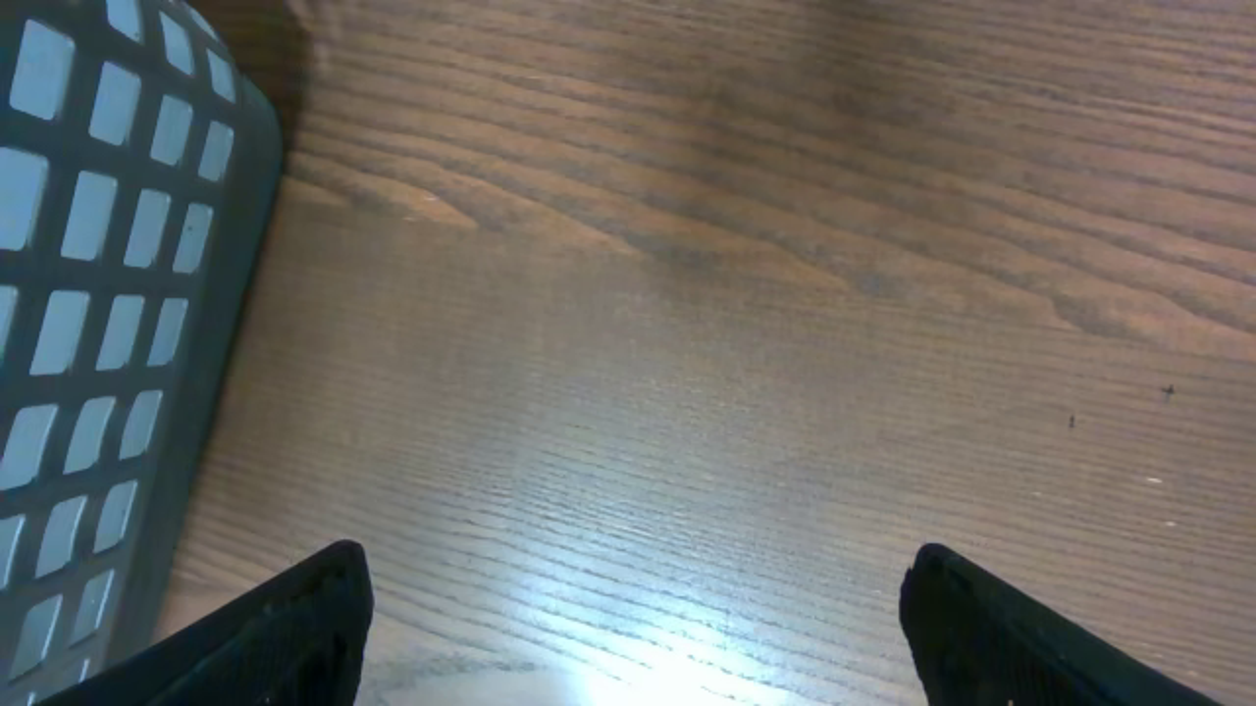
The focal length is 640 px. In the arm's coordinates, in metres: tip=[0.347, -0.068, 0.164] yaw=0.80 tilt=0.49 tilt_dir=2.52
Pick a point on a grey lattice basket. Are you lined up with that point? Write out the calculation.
Grey lattice basket: pixel (138, 124)
Where the gripper would land: (663, 446)
Offset right in the image ≈ -0.164 m
Offset up in the image ≈ 0.108 m
Image right, in the arm's axes = (cos(yaw), sin(yaw)) = (cos(0.80), sin(0.80)) = (0.697, 0.717)
Image up, in the arm's axes = (-sin(yaw), cos(yaw)) = (-0.717, 0.697)
Move = offset right × image right + offset up × image up = -0.164 × (0.697, 0.717) + 0.108 × (-0.717, 0.697) = (-0.192, -0.042) m
Target = tip + move = (0.347, -0.068) + (-0.192, -0.042) = (0.155, -0.110) m
Distance to move = √((-0.192)² + (-0.042)²) = 0.197 m
Lined up (within 0.02 m)? 0.197 ≥ 0.02, so no
